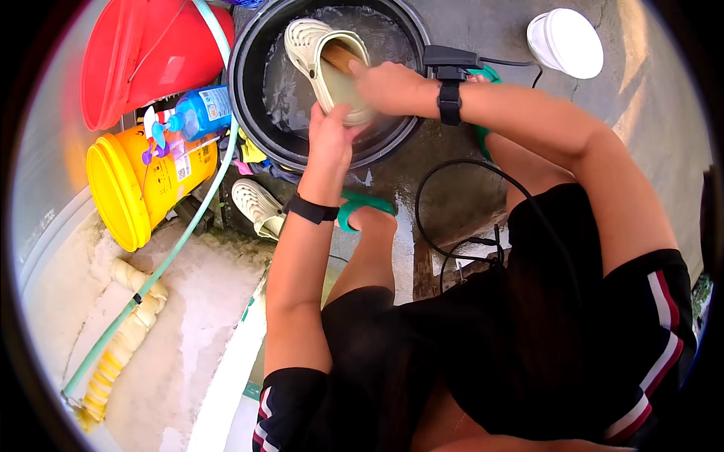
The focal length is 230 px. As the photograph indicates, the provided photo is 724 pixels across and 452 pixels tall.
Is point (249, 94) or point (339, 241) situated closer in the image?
point (249, 94)

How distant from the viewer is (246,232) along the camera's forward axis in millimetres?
798

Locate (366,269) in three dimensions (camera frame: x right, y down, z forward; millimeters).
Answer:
(-1, 84, 427)

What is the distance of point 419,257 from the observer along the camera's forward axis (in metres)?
0.694

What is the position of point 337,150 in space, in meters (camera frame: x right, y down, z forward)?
(-0.042, -0.105, 0.318)

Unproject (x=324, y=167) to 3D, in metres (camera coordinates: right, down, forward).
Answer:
(-0.059, -0.079, 0.314)

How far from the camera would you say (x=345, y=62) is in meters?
0.340

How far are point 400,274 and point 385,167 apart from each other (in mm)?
428

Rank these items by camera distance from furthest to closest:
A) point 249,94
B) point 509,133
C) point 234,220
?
point 234,220, point 249,94, point 509,133

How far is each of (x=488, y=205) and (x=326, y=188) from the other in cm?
55.6

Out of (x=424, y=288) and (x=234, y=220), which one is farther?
(x=234, y=220)

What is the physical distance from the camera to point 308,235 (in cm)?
31.2

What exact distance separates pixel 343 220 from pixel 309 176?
31.8cm

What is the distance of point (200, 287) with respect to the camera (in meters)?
0.543

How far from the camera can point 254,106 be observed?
41.2 centimetres

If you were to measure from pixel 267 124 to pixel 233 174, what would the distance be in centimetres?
34.3

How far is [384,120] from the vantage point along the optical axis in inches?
18.02

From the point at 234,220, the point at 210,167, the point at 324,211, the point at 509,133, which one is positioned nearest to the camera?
the point at 509,133

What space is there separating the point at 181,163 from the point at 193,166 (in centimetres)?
5.3

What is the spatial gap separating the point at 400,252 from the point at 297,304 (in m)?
0.553

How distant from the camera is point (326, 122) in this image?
31.0cm

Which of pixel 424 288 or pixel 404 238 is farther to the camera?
pixel 404 238

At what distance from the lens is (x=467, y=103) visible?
8.37 inches
